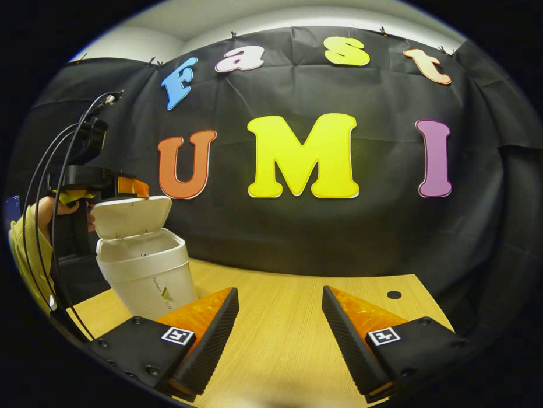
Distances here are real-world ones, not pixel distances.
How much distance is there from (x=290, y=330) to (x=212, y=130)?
80.1 cm

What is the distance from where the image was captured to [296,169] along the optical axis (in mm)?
576

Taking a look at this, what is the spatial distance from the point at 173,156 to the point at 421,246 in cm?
107.9

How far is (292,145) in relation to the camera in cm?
56.8

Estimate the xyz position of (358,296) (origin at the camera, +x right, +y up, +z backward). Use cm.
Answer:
(27.9, -34.4, -48.8)

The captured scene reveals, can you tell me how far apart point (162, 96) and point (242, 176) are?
2.391 feet

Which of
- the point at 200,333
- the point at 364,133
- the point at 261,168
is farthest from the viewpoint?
the point at 261,168

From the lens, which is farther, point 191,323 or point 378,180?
point 378,180

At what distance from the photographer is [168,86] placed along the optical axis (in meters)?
0.698

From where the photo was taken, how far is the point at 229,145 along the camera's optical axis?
64.0cm

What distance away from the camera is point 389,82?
0.431 metres

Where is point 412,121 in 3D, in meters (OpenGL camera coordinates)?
(0.464, 0.321, -0.427)

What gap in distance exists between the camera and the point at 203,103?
2.149 ft

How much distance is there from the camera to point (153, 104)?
72.5 centimetres

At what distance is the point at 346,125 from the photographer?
50.4cm

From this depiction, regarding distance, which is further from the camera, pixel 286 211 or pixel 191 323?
pixel 286 211

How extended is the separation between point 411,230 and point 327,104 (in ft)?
1.840

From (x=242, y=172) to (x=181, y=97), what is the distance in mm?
569

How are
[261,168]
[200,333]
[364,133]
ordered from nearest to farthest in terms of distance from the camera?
[200,333], [364,133], [261,168]

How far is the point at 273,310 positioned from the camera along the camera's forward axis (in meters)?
0.470

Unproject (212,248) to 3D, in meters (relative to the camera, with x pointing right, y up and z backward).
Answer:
(-0.249, -0.208, -0.727)

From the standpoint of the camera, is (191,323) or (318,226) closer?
(191,323)

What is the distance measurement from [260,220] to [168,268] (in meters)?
0.376
